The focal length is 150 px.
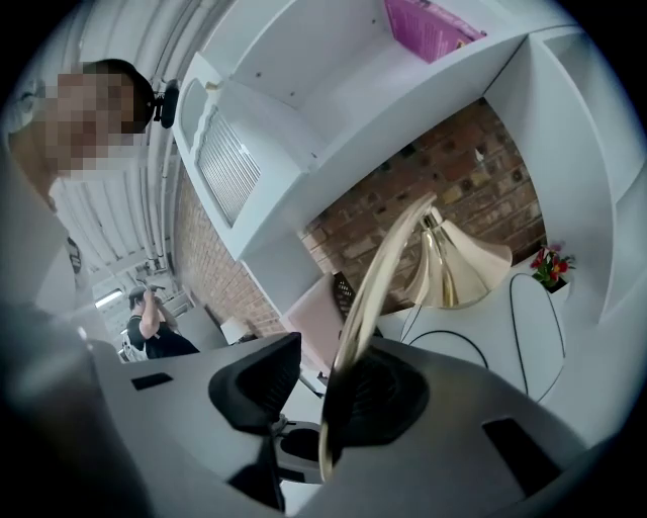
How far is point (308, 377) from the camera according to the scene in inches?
44.08

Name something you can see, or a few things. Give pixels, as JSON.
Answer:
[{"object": "flared brass cone fitting", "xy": [457, 266]}]

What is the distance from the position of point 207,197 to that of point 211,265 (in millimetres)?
1206

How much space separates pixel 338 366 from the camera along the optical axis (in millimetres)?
76

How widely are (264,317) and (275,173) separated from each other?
3.763 feet

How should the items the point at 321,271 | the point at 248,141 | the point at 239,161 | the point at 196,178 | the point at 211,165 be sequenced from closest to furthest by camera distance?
the point at 248,141
the point at 239,161
the point at 211,165
the point at 196,178
the point at 321,271

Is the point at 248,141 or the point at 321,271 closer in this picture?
the point at 248,141

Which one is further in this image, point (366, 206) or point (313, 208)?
point (366, 206)

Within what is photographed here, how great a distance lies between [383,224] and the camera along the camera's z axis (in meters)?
0.471

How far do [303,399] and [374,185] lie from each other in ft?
5.461

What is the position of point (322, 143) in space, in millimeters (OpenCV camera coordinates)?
(7, -281, 327)

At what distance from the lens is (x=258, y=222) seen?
0.264m

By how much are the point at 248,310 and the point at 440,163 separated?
4.891 ft

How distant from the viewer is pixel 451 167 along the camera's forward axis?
0.313 m

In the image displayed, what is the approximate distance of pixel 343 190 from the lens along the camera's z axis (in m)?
0.393

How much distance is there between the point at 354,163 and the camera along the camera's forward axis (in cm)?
24.6

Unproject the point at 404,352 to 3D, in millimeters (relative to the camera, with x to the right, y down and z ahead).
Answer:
(44, 50, 66)

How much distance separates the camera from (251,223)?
0.905 ft
